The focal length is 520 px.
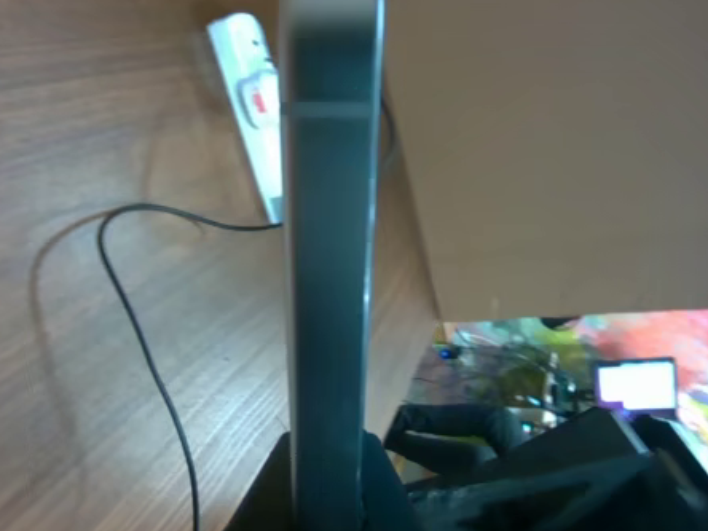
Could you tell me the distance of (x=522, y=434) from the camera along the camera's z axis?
183.1 centimetres

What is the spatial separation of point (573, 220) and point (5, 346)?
788 mm

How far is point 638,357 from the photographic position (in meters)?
2.458

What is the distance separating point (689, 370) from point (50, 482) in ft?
9.062

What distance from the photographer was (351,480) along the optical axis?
6.4cm

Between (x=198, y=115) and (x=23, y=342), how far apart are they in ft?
0.811

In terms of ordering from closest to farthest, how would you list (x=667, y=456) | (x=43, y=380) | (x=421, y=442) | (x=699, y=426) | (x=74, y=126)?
(x=667, y=456) < (x=43, y=380) < (x=74, y=126) < (x=421, y=442) < (x=699, y=426)

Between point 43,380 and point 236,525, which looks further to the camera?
point 43,380

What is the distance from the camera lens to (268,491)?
0.224 ft

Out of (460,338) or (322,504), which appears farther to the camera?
(460,338)

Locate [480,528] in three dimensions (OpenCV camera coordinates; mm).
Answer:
(39, 82, 160)

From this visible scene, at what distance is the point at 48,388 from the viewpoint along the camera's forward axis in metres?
0.318

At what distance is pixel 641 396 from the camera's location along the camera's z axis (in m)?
2.331

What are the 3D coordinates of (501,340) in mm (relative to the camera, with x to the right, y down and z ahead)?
(726, 372, 2583)

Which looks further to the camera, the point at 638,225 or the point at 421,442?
the point at 421,442

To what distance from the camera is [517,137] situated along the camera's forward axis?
0.809m

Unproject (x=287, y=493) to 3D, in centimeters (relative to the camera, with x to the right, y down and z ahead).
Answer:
(-0.9, 3.1, 6.9)

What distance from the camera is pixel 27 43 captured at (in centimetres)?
32.5

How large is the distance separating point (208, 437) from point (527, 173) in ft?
2.075

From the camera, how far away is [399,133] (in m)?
0.874

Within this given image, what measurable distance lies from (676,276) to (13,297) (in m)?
0.880

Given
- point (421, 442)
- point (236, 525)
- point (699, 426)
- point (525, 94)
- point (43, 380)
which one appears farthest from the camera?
point (699, 426)

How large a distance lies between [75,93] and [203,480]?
0.321 metres
